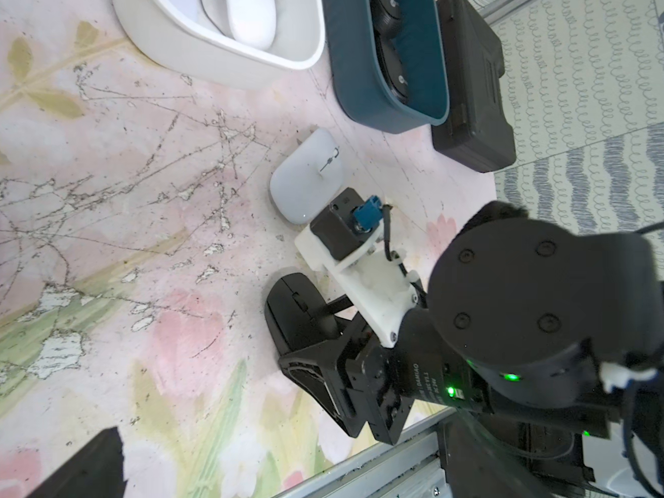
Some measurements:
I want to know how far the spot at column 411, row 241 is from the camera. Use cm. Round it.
48 cm

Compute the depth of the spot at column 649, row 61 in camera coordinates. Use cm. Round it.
67 cm

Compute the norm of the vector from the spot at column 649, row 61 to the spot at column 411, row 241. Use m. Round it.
0.56 m

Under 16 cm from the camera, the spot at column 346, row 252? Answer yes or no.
no

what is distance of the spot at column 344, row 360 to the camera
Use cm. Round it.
23 cm

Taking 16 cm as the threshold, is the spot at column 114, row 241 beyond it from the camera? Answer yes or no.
yes

